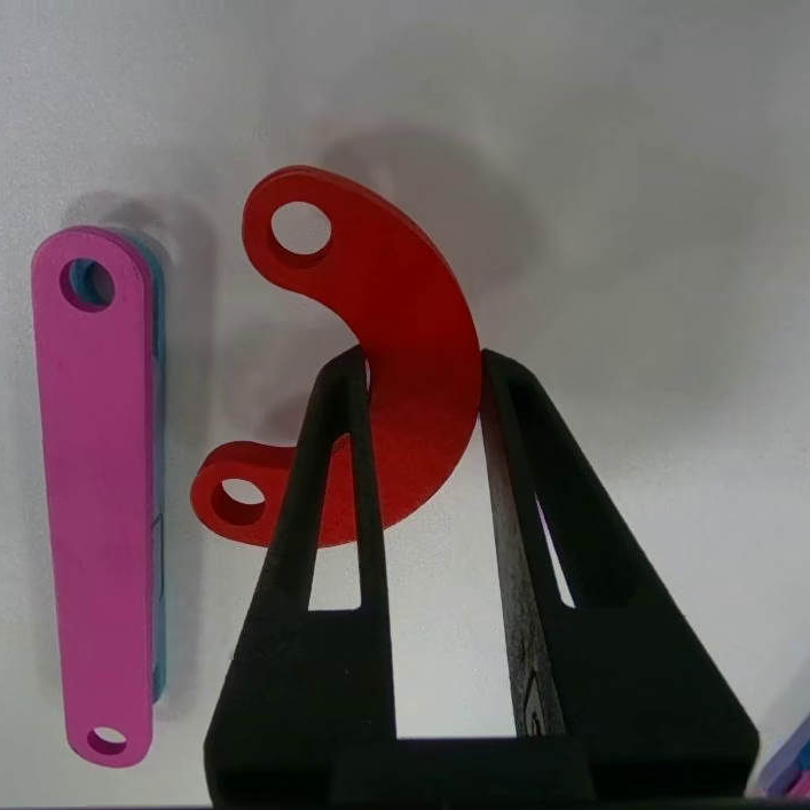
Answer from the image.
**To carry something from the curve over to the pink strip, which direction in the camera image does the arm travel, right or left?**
Left

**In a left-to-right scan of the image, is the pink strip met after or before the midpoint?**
Before

